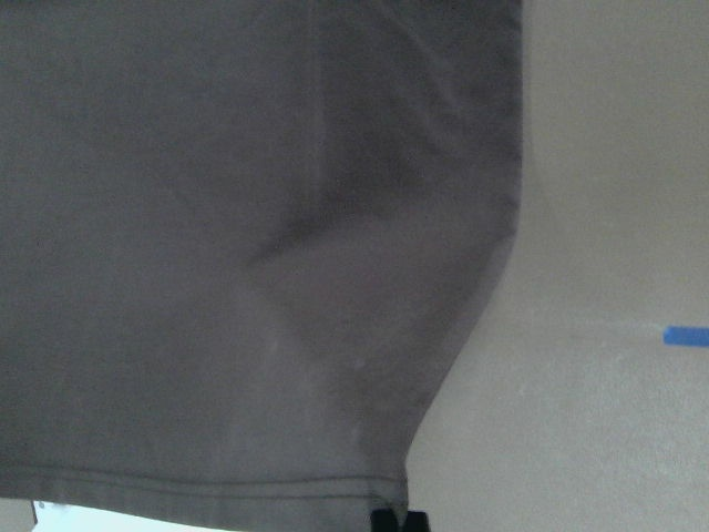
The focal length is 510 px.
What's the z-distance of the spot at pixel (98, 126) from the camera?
34.3 centimeters

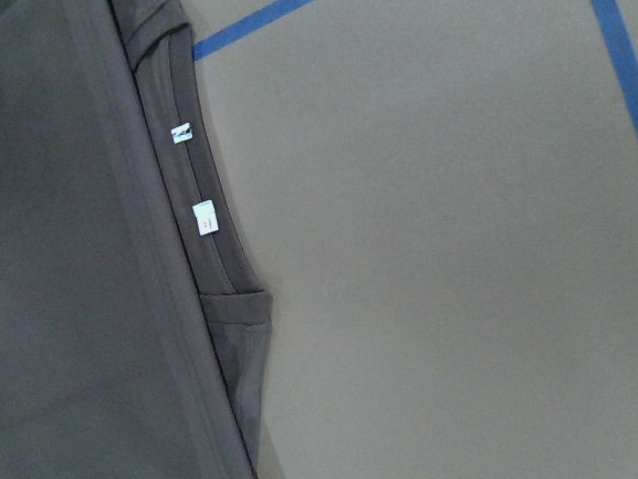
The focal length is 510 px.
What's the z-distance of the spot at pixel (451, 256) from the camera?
26.1 centimeters

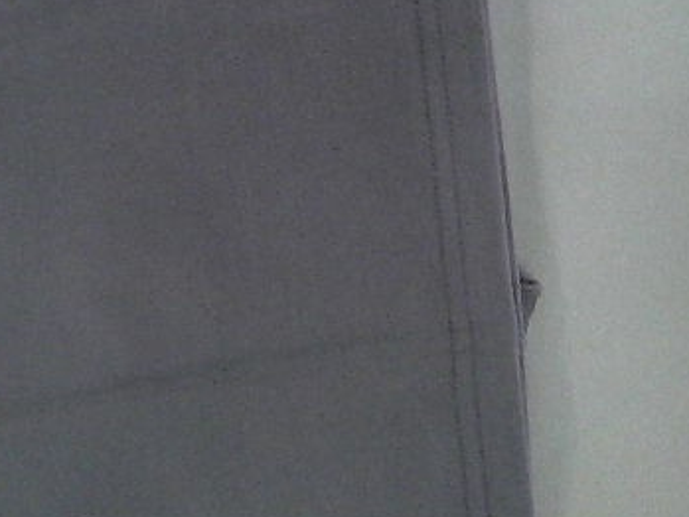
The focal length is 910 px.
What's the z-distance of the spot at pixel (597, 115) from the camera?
28.7 centimeters

